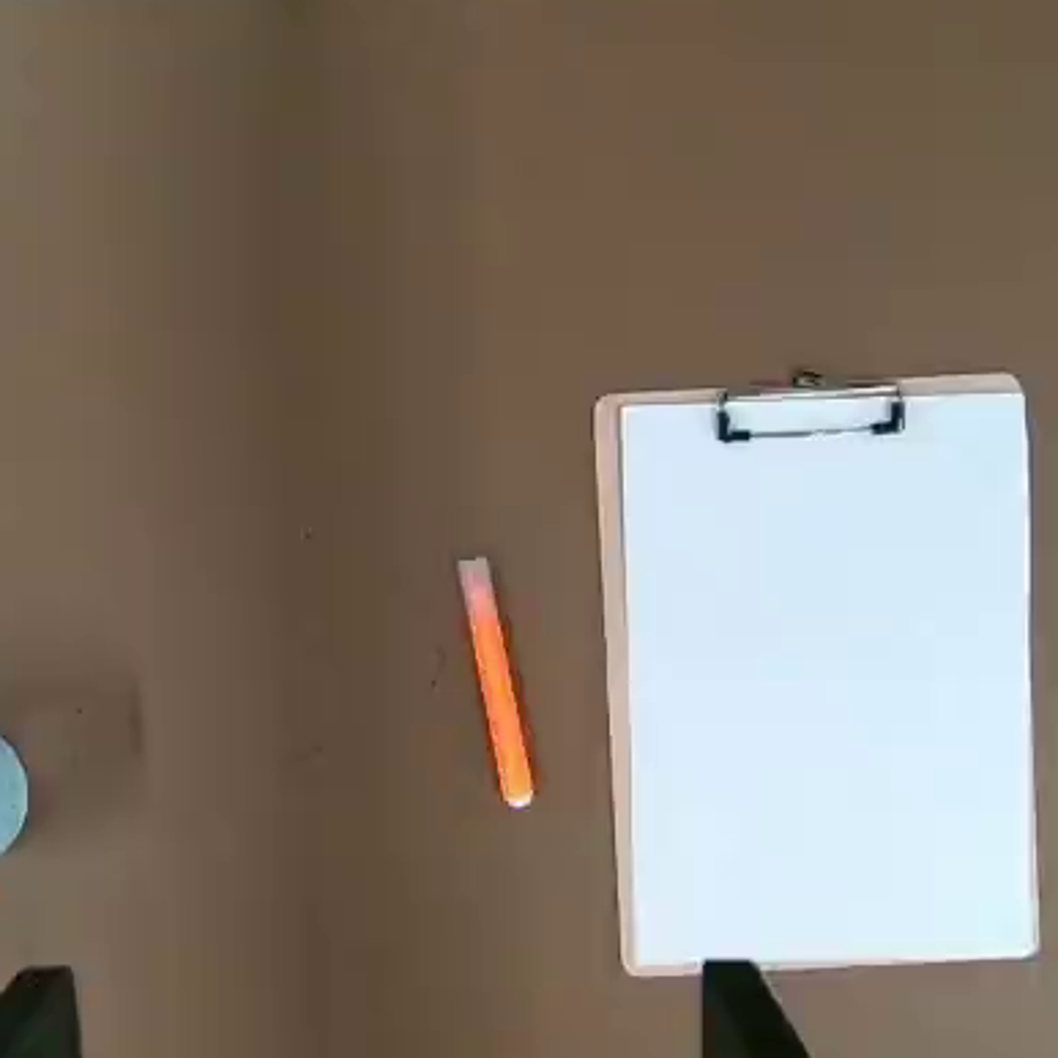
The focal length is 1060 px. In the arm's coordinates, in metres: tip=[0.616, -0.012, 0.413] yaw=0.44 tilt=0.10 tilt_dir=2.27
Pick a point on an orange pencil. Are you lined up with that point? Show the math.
Orange pencil: pixel (496, 717)
Going straight down, the gripper lands at: (465, 689)
Offset right in the image ≈ 0.016 m
Offset up in the image ≈ -0.014 m
Image right, in the arm's axes = (cos(yaw), sin(yaw)) = (cos(0.44), sin(0.44)) = (0.905, 0.426)
Image up, in the arm's axes = (-sin(yaw), cos(yaw)) = (-0.426, 0.905)
Move = offset right × image right + offset up × image up = 0.016 × (0.905, 0.426) + (-0.014) × (-0.426, 0.905) = (0.020, -0.006) m
Target = tip + move = (0.616, -0.012) + (0.020, -0.006) = (0.636, -0.018) m
Length of the move = √(0.020² + (-0.006)²) = 0.021 m
Lined up (within 0.02 m)? 0.021 ≥ 0.02, so no
